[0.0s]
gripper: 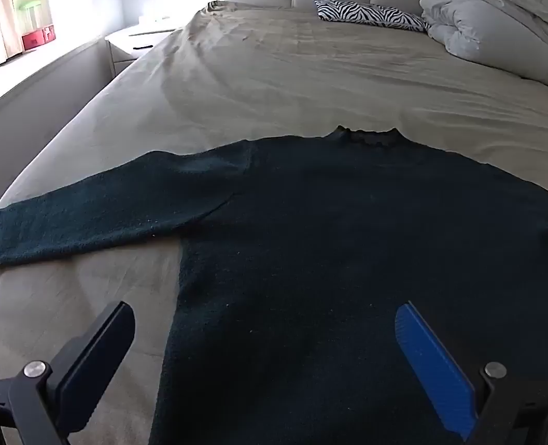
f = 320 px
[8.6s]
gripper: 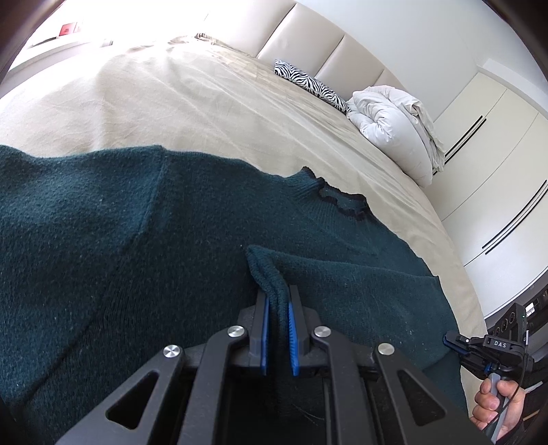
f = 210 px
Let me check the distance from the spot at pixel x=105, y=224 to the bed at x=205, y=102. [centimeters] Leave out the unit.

23.8

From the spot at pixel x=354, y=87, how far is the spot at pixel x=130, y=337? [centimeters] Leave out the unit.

199.6

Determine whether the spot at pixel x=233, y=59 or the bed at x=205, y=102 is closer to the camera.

bed at x=205, y=102

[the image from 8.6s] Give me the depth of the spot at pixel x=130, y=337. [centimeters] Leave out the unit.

7.7

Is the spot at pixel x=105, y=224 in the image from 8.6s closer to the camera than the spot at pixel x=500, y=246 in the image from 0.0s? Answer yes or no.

Yes

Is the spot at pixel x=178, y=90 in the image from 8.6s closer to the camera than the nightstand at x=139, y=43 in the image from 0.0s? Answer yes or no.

Yes

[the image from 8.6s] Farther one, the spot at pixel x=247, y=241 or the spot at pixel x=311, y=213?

spot at pixel x=311, y=213

